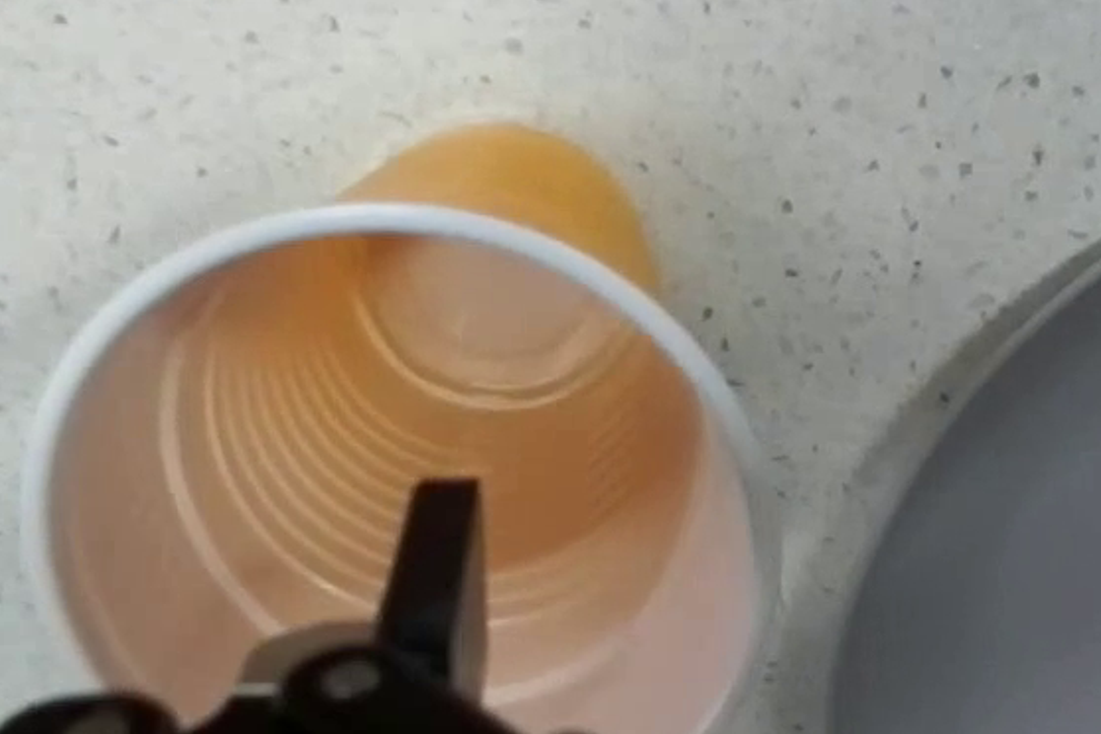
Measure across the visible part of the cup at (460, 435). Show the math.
True span ~ 8.3 cm
Edge pixels: (43, 395), (758, 464)
Span in the image = sqrt((758 - 43)**2 + (464 - 395)**2) = 718 px
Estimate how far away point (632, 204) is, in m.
0.278
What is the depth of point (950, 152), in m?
0.273
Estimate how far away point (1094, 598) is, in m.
0.305
